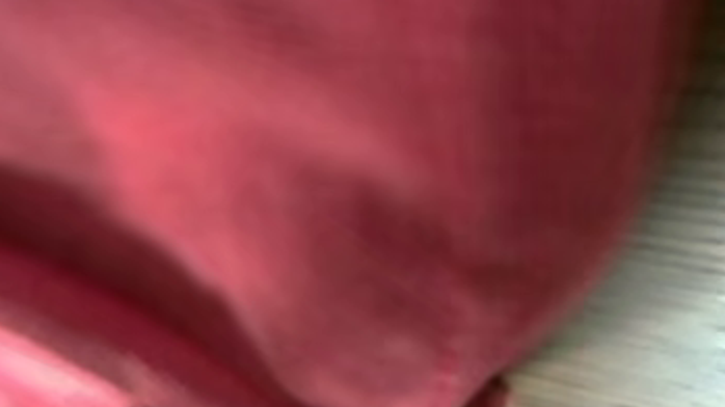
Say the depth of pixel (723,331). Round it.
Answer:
7 centimeters.
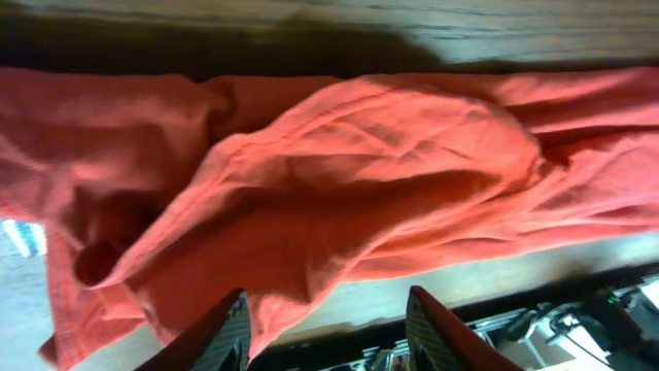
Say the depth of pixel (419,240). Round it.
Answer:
21 centimeters.
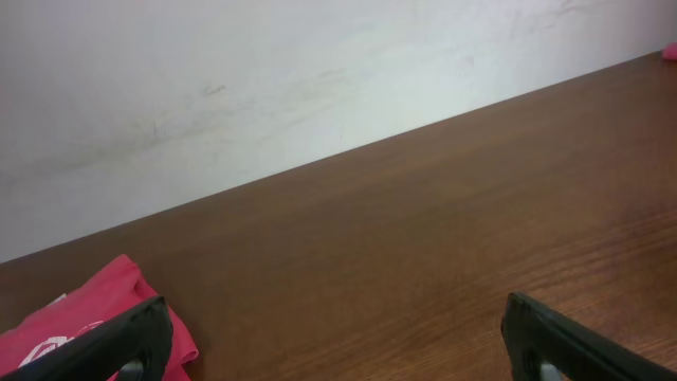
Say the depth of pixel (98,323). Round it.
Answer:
31 centimeters.
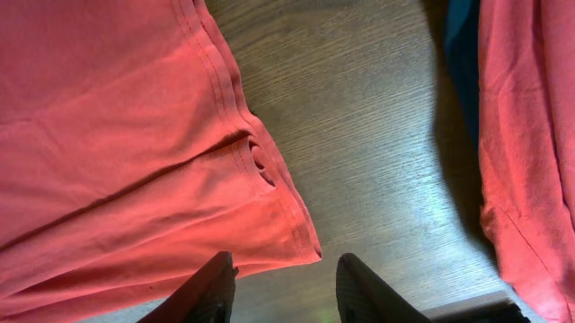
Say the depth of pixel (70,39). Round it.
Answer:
21 centimeters.
